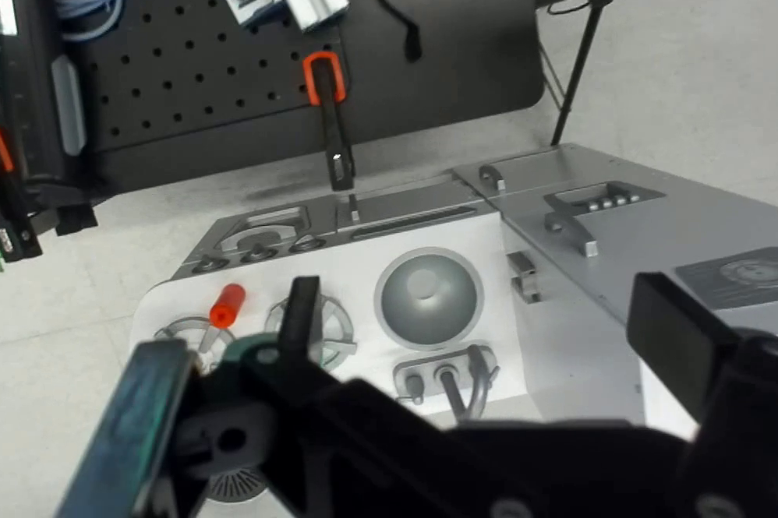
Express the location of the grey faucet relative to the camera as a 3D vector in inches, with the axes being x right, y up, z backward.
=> 4.2, -8.8, -33.4
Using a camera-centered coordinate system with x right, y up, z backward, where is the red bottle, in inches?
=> -7.9, -3.4, -30.0
